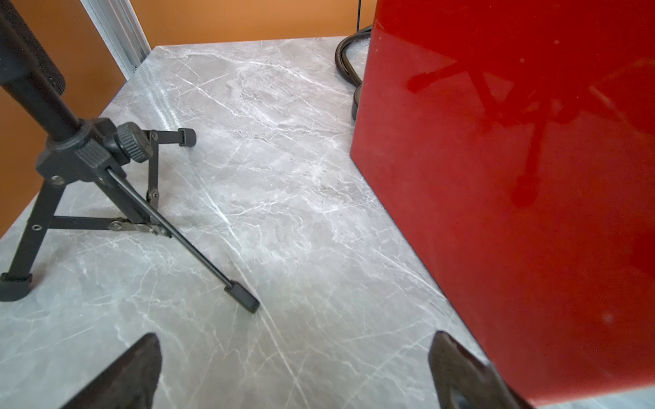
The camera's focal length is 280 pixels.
What's the 3D distance pixel [18, 198] to pixel [265, 274] (centimetres)? Number only. 24.7
What's the 3D distance pixel [195, 68] to pixel [199, 181] (centimetres)? Number only. 19.2
What's the 3D distance pixel [124, 330] to pixel [286, 14] (centimetres)? Number only. 38.8
How far does the camera sit from pixel [195, 68] (centimetres)? Number only. 33.3
is pixel [124, 330] more distant from the lens than pixel [18, 198]
(Y/N) N
